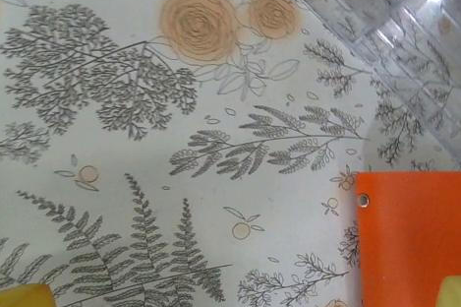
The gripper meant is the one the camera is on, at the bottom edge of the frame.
Distance from the fingertips to the small metal stud located at (x=363, y=200): 0.117 metres.
The Euclidean distance from the gripper fingertips to the card holder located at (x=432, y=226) is 0.131 metres.
